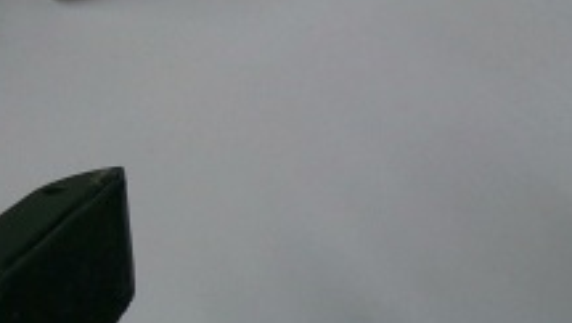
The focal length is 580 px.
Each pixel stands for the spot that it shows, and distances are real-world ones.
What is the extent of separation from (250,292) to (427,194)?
7.2 centimetres

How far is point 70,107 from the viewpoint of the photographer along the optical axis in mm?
291

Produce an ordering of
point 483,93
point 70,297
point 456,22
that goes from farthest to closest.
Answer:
point 456,22 > point 483,93 > point 70,297

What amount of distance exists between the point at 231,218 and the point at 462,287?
0.09 m

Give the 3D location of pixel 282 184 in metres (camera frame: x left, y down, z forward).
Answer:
(0.001, 0.009, 0.228)

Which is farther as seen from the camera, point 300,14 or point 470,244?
point 300,14

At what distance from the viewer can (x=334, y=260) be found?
199mm

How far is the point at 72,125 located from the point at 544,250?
0.21 meters

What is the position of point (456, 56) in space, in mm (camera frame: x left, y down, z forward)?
(-77, -47, 252)

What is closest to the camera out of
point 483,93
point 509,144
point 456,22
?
point 509,144

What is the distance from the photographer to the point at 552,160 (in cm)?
20.3

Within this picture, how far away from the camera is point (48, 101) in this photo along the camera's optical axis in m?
0.30

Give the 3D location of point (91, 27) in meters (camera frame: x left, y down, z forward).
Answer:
(0.108, -0.076, 0.336)

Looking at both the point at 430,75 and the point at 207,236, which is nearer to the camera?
the point at 207,236

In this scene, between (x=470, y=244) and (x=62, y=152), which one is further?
(x=62, y=152)

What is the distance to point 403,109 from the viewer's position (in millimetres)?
238

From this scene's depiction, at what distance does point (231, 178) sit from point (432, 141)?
8.2 centimetres

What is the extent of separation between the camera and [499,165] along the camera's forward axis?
0.21 metres

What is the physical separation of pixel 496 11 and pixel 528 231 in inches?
4.98

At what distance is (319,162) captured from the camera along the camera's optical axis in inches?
9.05

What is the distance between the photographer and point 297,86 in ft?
0.86

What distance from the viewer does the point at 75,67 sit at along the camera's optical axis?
0.31 meters

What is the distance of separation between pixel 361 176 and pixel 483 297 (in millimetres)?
66
